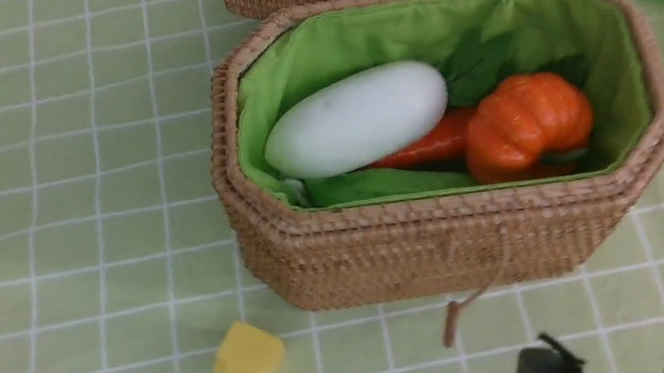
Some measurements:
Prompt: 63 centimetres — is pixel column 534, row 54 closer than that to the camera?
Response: Yes.

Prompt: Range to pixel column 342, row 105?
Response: 47.5 centimetres.

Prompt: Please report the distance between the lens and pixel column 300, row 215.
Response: 40.3 centimetres.

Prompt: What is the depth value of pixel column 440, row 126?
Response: 50.3 centimetres.

